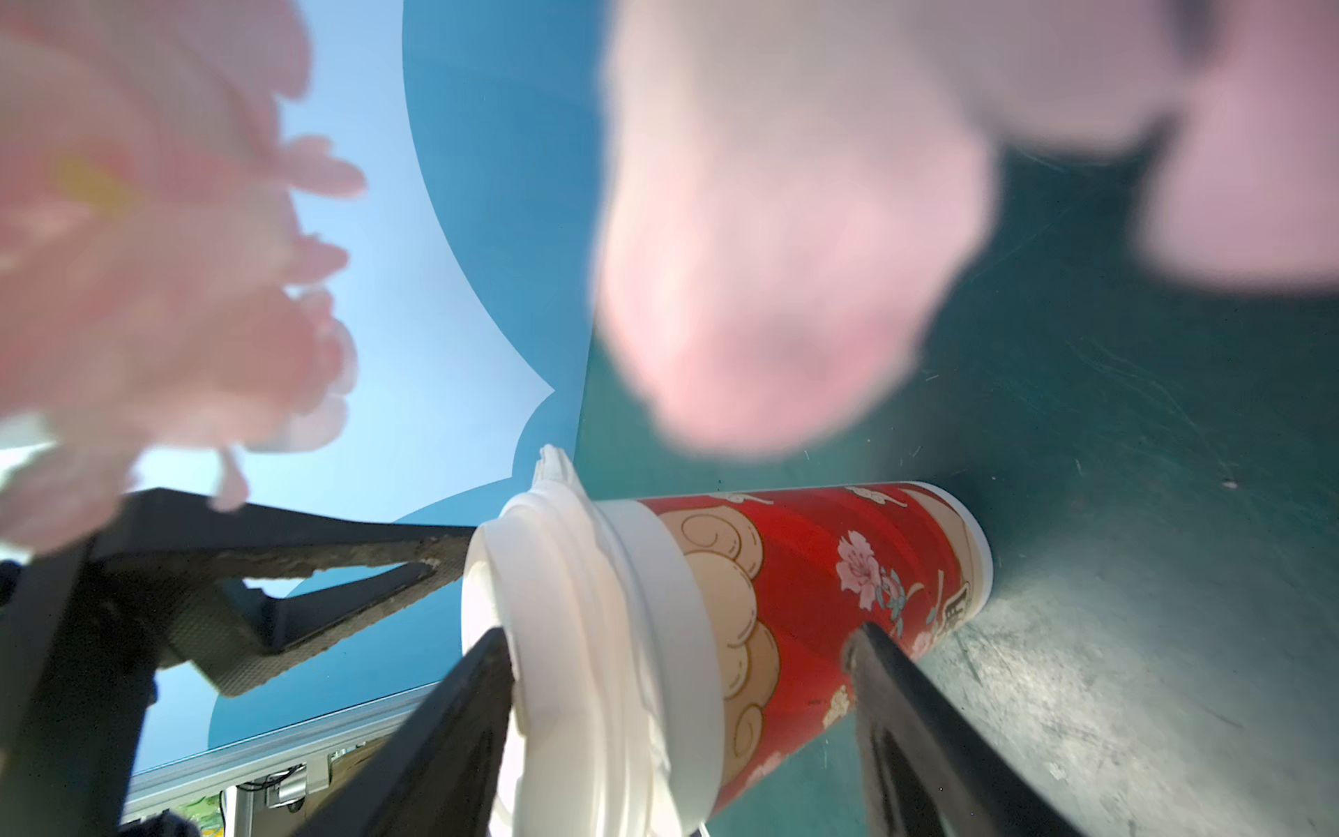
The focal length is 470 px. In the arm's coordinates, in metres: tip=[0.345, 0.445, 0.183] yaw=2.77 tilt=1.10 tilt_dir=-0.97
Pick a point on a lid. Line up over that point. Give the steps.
Lid: pixel (572, 653)
Spot straight below the gripper: (669, 671)
Gap right in the picture ~ -0.004 m
Gap up in the picture ~ 0.006 m
Picture right, in the arm's axes = (cos(yaw), sin(yaw)) = (cos(2.77), sin(2.77)) = (-0.932, 0.363)
Picture up, in the arm's axes = (-sin(yaw), cos(yaw)) = (-0.363, -0.932)
Move = gap right * picture right + gap up * picture up = -0.004 * (-0.932, 0.363) + 0.006 * (-0.363, -0.932) = (0.002, -0.007) m
Target = tip + move = (0.345, 0.445) + (0.002, -0.007) = (0.347, 0.438) m
Length of the move = sqrt(0.002**2 + (-0.007)**2) = 0.007 m
Already lined up (within 0.02 m)? 0.007 < 0.02, so yes
